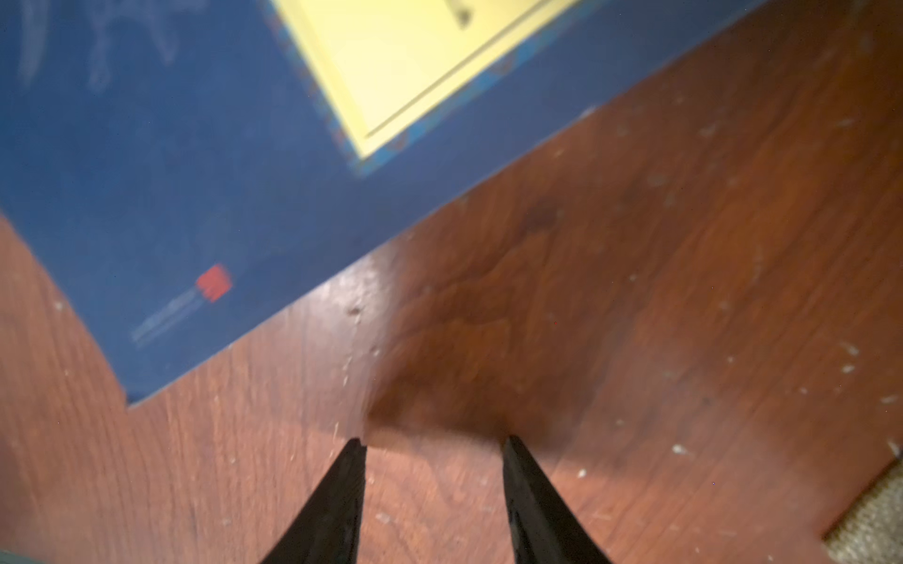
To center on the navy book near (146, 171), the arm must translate left.
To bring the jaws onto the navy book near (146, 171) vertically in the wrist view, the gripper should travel 8 cm up.
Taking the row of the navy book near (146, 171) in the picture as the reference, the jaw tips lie below it.
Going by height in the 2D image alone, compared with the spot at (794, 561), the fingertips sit higher.
